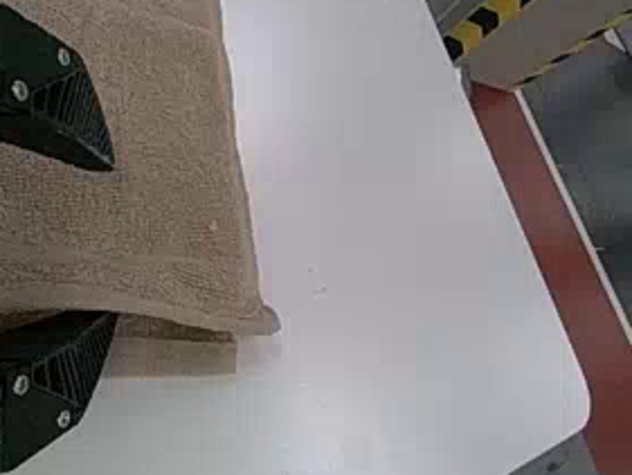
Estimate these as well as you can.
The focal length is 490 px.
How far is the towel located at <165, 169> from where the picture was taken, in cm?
I'd estimate 26.2 cm.
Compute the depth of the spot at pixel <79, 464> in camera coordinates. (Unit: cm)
19.2 cm from the camera.
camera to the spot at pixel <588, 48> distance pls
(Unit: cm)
About 470.1 cm.
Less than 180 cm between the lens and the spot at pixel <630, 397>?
nope
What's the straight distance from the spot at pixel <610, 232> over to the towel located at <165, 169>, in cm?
Close to 338.1 cm.
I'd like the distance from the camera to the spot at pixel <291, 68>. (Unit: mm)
I'd estimate 373 mm.
